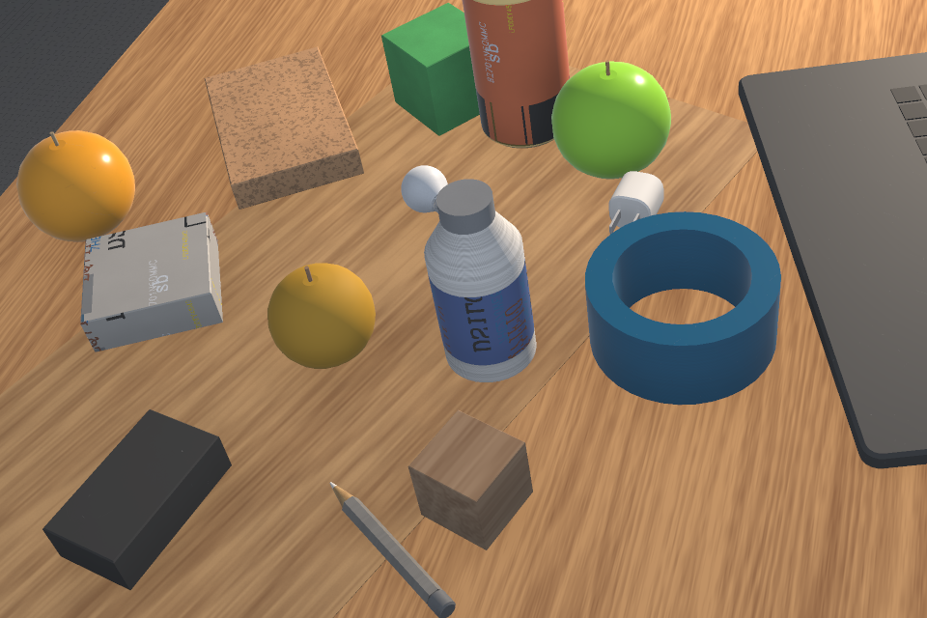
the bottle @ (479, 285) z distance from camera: 63.0 centimeters
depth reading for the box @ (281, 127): 85.4 centimeters
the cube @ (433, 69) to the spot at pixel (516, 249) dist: 23.4 centimeters
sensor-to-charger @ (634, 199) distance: 73.9 centimeters
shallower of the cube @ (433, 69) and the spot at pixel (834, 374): the spot at pixel (834, 374)
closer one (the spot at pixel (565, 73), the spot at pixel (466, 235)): the spot at pixel (466, 235)
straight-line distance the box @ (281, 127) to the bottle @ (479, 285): 28.9 centimeters
